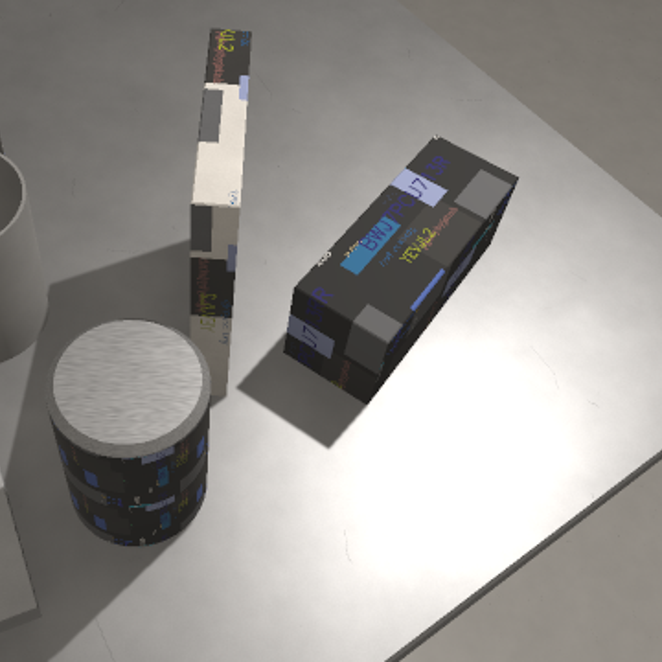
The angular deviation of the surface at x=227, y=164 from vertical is 90 deg.
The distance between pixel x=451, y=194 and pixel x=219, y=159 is 0.193 m.
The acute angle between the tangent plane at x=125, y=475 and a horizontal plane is 90 deg.
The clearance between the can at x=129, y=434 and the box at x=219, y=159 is 0.028 m.
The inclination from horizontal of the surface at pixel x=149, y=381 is 0 deg.
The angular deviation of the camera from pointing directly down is 37 deg.
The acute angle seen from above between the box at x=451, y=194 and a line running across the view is 57 deg.
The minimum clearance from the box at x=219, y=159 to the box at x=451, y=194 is 0.033 m.
